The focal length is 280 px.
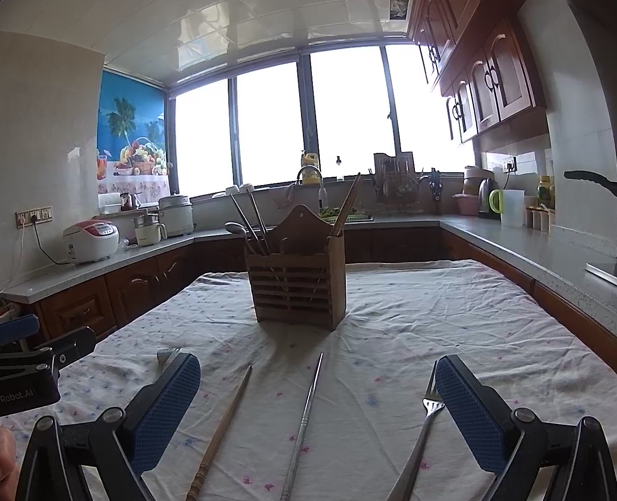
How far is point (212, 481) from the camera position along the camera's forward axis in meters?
0.15

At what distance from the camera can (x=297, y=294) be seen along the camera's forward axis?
0.42 meters

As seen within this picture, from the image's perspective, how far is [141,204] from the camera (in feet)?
6.49

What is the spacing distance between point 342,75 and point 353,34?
39.8cm

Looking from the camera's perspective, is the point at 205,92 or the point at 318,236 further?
the point at 205,92

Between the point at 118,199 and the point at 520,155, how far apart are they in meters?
2.58

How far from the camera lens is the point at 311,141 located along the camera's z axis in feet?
6.96

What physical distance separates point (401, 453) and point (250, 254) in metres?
0.36

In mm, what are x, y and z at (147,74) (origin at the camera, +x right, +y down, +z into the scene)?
(-1442, -1608, 1868)

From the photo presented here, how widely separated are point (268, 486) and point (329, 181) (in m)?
1.99

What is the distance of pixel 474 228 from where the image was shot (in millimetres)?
973

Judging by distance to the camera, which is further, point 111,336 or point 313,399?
point 111,336

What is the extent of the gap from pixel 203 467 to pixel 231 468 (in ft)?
0.08

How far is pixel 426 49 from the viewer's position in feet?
4.89

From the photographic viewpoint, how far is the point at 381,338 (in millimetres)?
366

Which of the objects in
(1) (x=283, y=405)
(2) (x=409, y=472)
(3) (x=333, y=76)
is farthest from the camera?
(3) (x=333, y=76)

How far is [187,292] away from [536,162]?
162.8 cm

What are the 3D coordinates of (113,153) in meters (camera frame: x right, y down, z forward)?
(-1.452, -0.757, 1.659)

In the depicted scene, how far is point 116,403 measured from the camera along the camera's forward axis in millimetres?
239

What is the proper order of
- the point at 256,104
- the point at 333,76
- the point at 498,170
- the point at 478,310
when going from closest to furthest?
1. the point at 478,310
2. the point at 498,170
3. the point at 333,76
4. the point at 256,104

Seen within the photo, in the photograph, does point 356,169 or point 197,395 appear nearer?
point 197,395

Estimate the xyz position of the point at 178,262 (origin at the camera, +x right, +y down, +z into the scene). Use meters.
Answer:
(-0.747, 0.058, 1.501)

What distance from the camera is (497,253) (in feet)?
2.04
